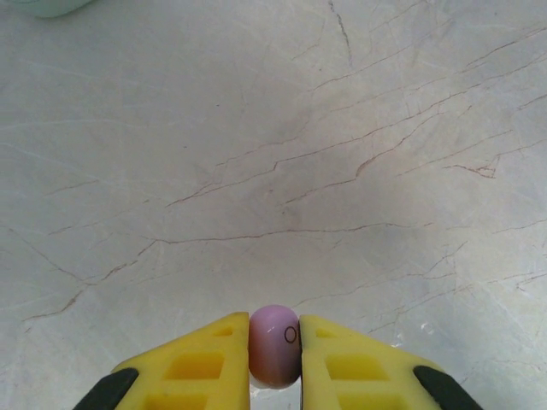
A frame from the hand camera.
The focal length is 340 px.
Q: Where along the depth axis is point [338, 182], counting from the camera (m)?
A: 0.144
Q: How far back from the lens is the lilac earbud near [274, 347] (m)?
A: 0.081
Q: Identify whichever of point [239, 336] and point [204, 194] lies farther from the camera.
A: point [204, 194]
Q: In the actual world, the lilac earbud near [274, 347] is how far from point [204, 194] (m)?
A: 0.081
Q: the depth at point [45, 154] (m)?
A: 0.146
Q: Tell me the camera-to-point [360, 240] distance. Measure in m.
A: 0.144
